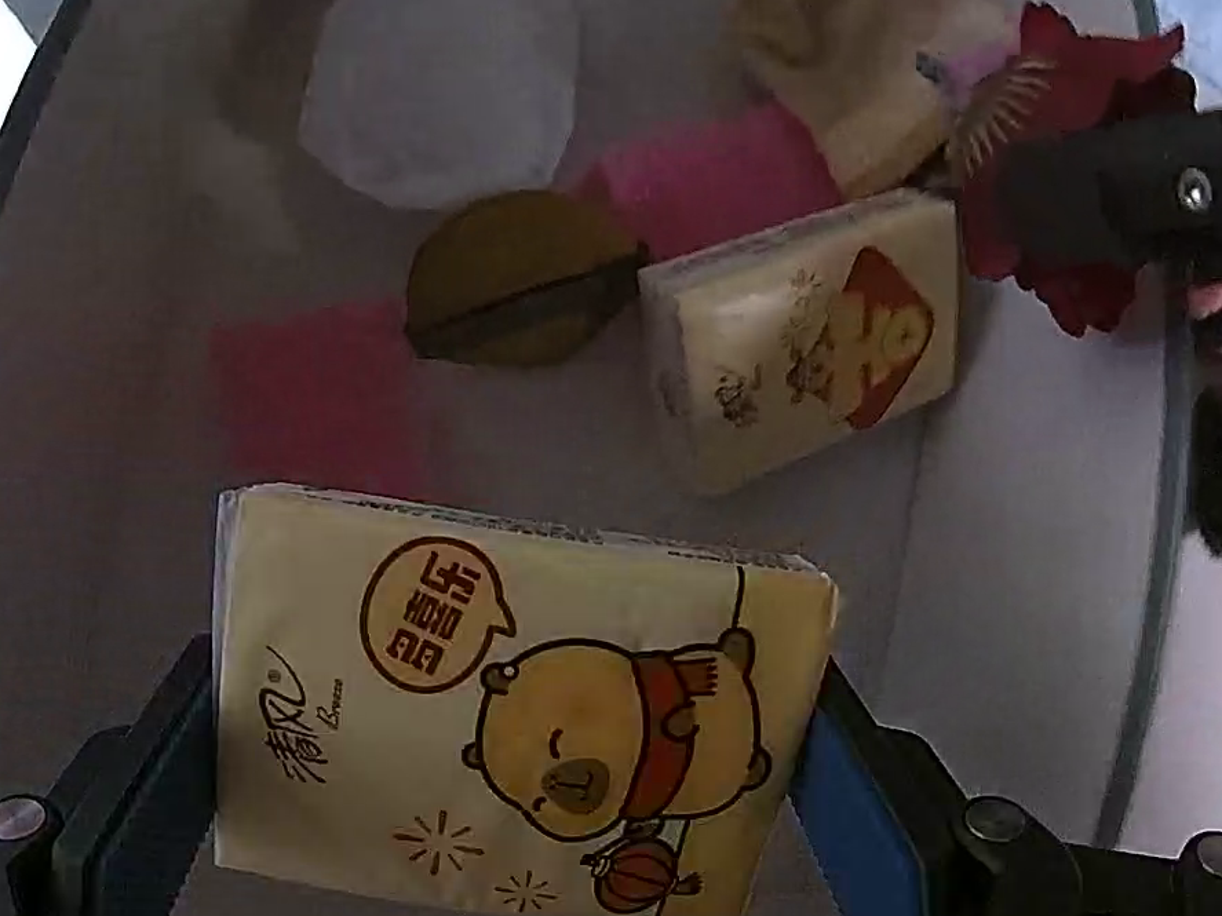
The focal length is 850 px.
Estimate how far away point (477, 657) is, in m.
0.092
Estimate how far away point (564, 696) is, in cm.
9.2
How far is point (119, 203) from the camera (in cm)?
14.6
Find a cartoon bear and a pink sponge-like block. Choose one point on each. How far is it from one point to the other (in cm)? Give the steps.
Cartoon bear: pixel (593, 734), depth ~ 9.2 cm
Pink sponge-like block: pixel (317, 398), depth ~ 18.0 cm
Gap in the image plane ~ 6.5 cm
Depth gap = 18.0 - 9.2 = 8.8 cm
Straight-line distance = sqrt(gap in the image plane**2 + depth gap**2) = sqrt(6.5**2 + 8.8**2) = 10.9 cm
